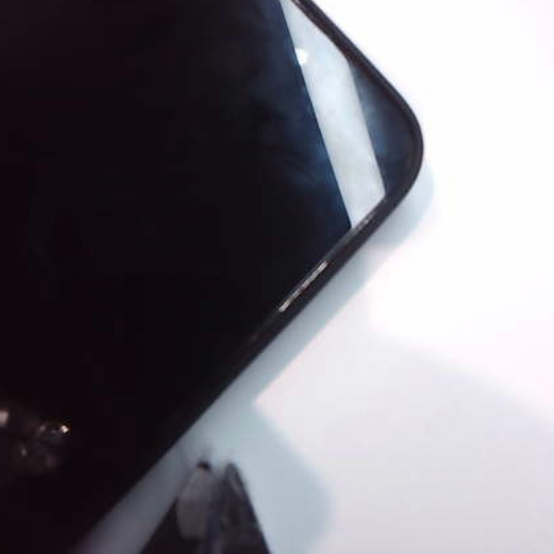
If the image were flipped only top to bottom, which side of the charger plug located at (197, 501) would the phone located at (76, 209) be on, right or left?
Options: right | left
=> left
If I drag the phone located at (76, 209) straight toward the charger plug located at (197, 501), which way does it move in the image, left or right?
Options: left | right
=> right
